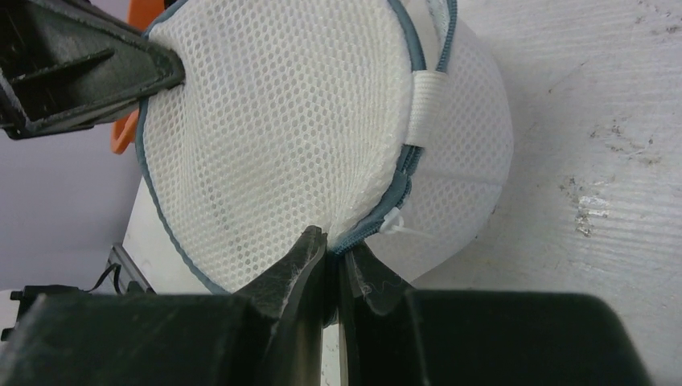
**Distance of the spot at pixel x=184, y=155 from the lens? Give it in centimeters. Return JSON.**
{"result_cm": 17.4}

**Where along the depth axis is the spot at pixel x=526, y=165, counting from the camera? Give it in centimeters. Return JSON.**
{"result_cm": 18.2}

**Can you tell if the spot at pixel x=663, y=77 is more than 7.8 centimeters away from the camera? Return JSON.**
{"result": true}

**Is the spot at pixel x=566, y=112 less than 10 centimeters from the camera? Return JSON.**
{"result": false}

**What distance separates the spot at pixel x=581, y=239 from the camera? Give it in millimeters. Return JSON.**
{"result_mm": 157}

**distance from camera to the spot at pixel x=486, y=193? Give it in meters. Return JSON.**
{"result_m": 0.157}

